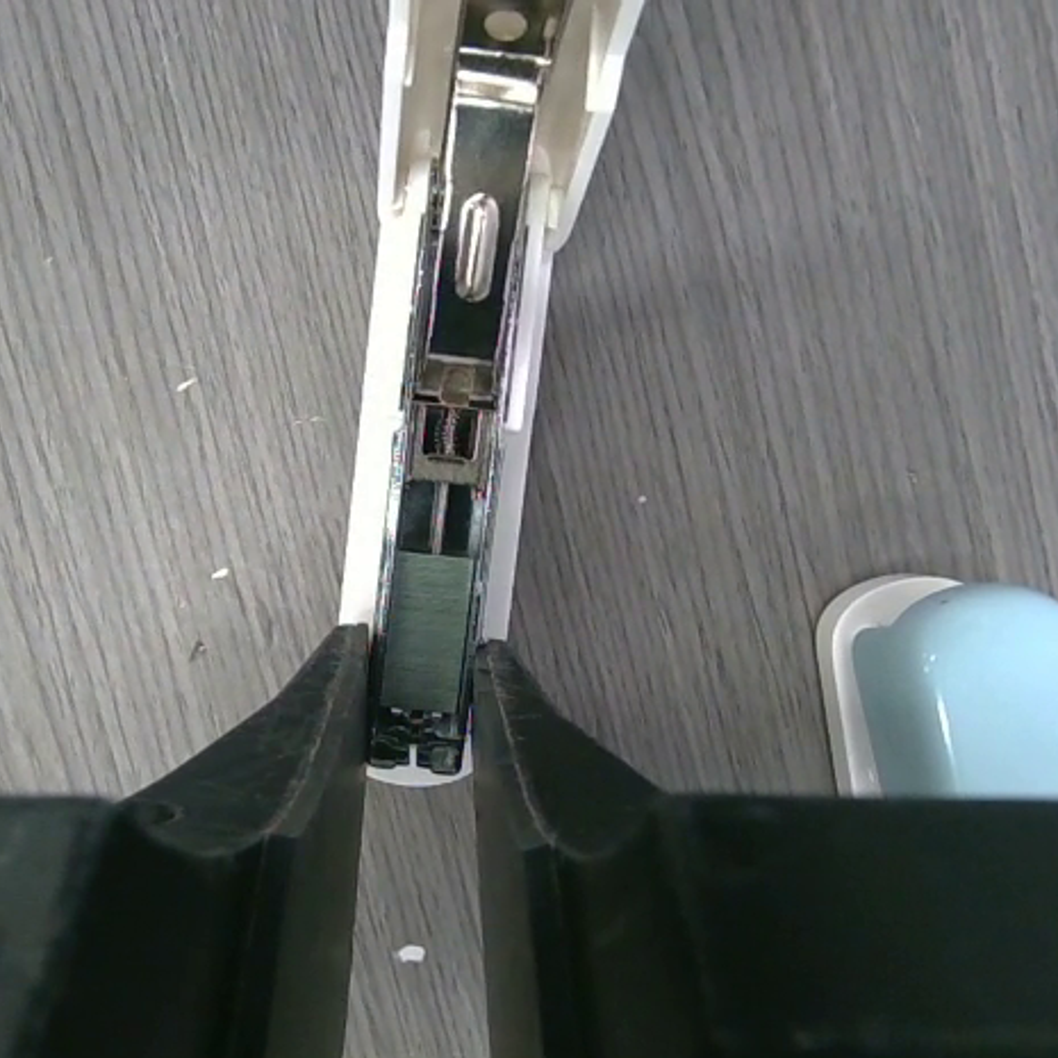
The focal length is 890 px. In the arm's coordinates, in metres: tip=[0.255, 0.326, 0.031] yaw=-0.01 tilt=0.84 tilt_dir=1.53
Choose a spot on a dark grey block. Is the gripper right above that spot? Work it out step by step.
Dark grey block: pixel (428, 626)
Going straight down, the gripper lands at: (419, 652)
Gap right in the image ≈ 0.001 m
Gap up in the image ≈ 0.006 m
Image right, in the arm's axes = (cos(yaw), sin(yaw)) = (cos(-0.01), sin(-0.01)) = (1.000, -0.010)
Image up, in the arm's axes = (-sin(yaw), cos(yaw)) = (0.010, 1.000)
Move = gap right · image right + gap up · image up = 0.001 · (1.000, -0.010) + 0.006 · (0.010, 1.000) = (0.001, 0.006) m
Goal = tip + move = (0.255, 0.326) + (0.001, 0.006) = (0.256, 0.332) m
Distance to move = √(0.001² + 0.006²) = 0.006 m
Lined up (within 0.02 m)? 0.006 < 0.02, so yes
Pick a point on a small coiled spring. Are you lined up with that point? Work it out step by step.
Small coiled spring: pixel (453, 428)
Going straight down, the gripper lands at: (419, 652)
Gap right in the image ≈ 0.005 m
Gap up in the image ≈ 0.035 m
Image right, in the arm's axes = (cos(yaw), sin(yaw)) = (cos(-0.01), sin(-0.01)) = (1.000, -0.010)
Image up, in the arm's axes = (-sin(yaw), cos(yaw)) = (0.010, 1.000)
Move = gap right · image right + gap up · image up = 0.005 · (1.000, -0.010) + 0.035 · (0.010, 1.000) = (0.005, 0.035) m
Goal = tip + move = (0.255, 0.326) + (0.005, 0.035) = (0.260, 0.361) m
Distance to move = √(0.005² + 0.035²) = 0.035 m
Lined up (within 0.02 m)? 0.035 ≥ 0.02, so no
